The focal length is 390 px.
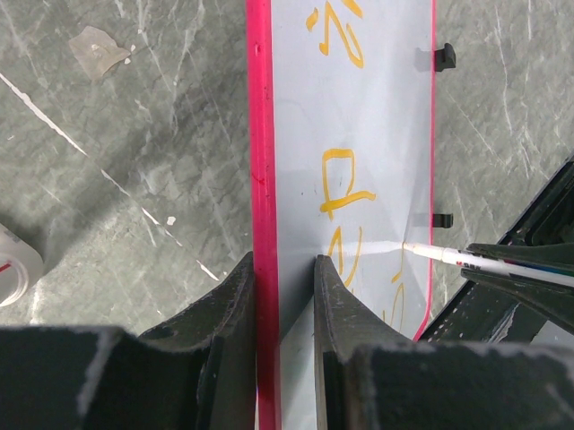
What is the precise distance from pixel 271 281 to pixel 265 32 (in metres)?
0.074

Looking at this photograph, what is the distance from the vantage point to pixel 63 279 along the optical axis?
28.7 centimetres

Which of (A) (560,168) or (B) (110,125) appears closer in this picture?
(B) (110,125)

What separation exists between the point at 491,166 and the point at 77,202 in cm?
38.8

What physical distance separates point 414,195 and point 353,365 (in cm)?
27.9

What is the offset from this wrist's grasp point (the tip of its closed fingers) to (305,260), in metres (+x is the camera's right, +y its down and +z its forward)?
(0.005, -0.002, -0.010)

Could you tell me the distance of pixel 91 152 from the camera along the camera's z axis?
0.286 m

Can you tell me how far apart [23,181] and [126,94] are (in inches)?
3.66

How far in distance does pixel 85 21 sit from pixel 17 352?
30.9cm

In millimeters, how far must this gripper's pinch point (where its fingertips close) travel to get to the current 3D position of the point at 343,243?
32

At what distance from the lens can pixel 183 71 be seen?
300 millimetres

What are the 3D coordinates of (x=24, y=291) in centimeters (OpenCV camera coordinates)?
(-15.7, 4.6, 23.8)

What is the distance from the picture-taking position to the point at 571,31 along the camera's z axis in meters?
0.422

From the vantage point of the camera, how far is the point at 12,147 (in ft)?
0.889

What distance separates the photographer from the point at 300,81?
0.436 ft

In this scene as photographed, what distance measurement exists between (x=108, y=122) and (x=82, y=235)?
0.084 meters

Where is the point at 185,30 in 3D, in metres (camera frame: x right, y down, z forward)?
(-0.077, -0.141, 0.298)

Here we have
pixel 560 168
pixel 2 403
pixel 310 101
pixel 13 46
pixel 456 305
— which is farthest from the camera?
pixel 560 168

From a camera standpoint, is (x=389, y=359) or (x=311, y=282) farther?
(x=311, y=282)

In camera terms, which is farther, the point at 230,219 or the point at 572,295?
the point at 230,219

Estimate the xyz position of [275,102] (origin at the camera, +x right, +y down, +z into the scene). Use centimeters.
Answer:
(-0.3, -3.5, 11.9)

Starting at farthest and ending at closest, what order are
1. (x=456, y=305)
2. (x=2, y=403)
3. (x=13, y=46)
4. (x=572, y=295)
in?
(x=456, y=305), (x=13, y=46), (x=572, y=295), (x=2, y=403)

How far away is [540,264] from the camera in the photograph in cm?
19.4

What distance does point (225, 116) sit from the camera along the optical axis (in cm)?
31.2

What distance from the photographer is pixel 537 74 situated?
1.348 ft

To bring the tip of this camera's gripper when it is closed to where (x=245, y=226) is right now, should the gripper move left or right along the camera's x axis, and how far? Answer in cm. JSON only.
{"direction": "left", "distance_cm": 3.6}

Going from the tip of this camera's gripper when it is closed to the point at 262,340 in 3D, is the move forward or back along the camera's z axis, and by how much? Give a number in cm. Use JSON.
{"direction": "back", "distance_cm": 4.8}
